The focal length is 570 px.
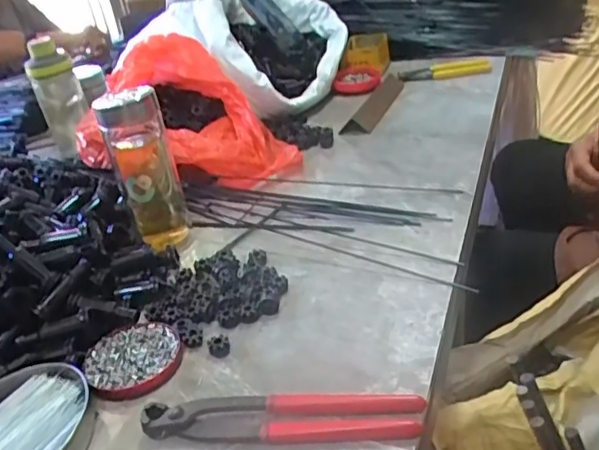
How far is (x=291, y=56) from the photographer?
103.9 cm

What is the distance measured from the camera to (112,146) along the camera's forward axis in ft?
1.93

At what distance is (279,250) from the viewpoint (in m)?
0.61

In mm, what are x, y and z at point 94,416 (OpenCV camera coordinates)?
(-161, 150, 449)

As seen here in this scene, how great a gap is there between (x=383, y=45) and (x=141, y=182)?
25.91 inches

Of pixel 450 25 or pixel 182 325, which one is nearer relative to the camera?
pixel 182 325

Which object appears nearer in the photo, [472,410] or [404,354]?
[404,354]

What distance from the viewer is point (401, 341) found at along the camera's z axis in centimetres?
47.6

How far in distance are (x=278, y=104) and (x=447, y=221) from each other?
1.290 ft

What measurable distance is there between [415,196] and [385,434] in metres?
0.33

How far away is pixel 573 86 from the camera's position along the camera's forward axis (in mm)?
2004

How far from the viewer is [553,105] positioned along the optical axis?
203.6 centimetres

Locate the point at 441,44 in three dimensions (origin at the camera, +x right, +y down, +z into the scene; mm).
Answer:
(266, -338, 1073)

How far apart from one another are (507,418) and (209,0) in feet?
2.49

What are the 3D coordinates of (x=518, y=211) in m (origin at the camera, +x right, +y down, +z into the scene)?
(0.489, -0.030, 1.281)

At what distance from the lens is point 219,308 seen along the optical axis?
525 millimetres

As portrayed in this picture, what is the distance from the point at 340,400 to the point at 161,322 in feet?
0.64

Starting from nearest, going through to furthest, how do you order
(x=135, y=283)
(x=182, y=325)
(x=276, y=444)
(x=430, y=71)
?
(x=276, y=444), (x=182, y=325), (x=135, y=283), (x=430, y=71)

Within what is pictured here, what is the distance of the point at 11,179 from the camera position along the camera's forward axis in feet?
2.17

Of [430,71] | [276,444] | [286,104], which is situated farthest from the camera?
[430,71]

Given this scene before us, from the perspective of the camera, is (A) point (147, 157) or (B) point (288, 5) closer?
(A) point (147, 157)

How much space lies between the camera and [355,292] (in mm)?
545

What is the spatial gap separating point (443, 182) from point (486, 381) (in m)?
0.23
